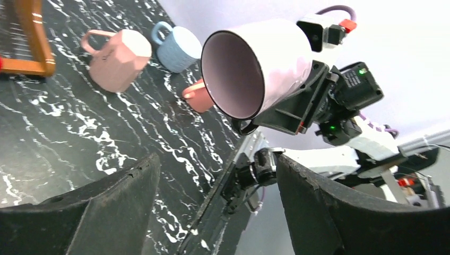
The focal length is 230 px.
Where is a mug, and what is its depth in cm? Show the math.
Position in the image: (119, 61)
Edges: (116, 33), (117, 92)
Size in pixels = √((117 − 116)² + (92 − 33)²) = 59 px
Real size ≈ 11.4 cm
Depth = focal length × real size ÷ size in pixels = 230 × 11.4 ÷ 59 = 44.4 cm
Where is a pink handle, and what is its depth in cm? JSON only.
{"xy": [88, 48], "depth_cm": 44.4}
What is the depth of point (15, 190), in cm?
28.6
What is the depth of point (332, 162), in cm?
56.5
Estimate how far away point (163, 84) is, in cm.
59.3
